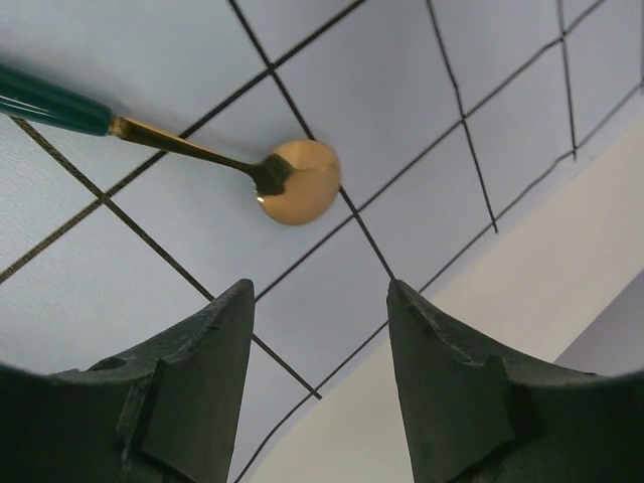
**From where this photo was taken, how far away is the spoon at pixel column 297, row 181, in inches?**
7.1 inches

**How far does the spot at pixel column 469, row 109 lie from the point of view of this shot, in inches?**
8.5 inches

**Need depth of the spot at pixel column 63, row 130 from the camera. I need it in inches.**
5.2 inches

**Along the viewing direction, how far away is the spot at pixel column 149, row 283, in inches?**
6.6 inches

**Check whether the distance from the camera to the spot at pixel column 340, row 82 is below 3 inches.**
nope

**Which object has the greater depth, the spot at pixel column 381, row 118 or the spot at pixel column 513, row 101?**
the spot at pixel column 513, row 101

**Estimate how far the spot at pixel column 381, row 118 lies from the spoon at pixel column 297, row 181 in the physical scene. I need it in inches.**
2.1 inches

